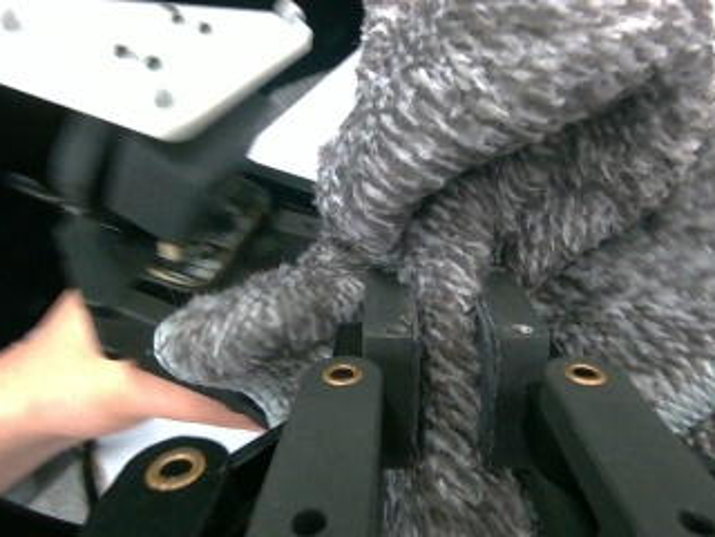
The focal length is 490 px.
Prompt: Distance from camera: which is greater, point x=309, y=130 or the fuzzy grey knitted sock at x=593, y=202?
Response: Point x=309, y=130.

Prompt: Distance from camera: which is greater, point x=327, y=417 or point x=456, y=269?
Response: Point x=456, y=269.

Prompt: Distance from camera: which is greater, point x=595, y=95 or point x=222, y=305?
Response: Point x=222, y=305.

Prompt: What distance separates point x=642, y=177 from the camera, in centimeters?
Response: 9 centimetres.

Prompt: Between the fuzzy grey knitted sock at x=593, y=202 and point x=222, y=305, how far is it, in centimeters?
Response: 7 centimetres.

